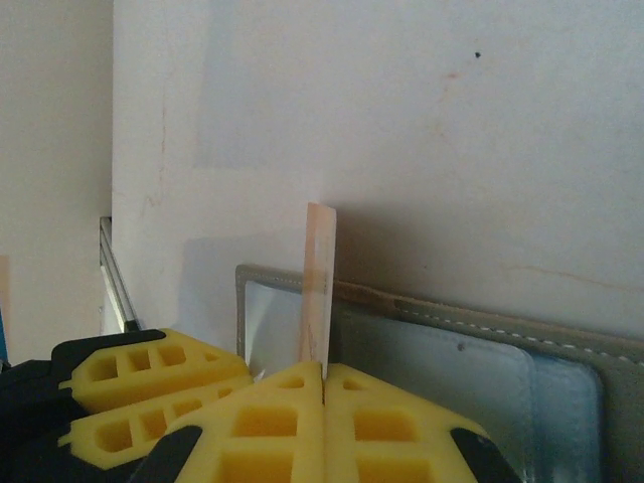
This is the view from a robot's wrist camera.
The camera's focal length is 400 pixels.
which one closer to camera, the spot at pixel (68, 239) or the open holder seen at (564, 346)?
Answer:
the open holder seen at (564, 346)
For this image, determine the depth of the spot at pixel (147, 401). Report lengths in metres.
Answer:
0.136 metres
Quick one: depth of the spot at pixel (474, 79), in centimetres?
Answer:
8.5 centimetres
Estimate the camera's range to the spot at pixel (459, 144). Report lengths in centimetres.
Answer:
8.9 centimetres
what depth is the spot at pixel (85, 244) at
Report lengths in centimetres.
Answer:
56.5 centimetres
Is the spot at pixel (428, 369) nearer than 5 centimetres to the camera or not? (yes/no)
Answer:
no
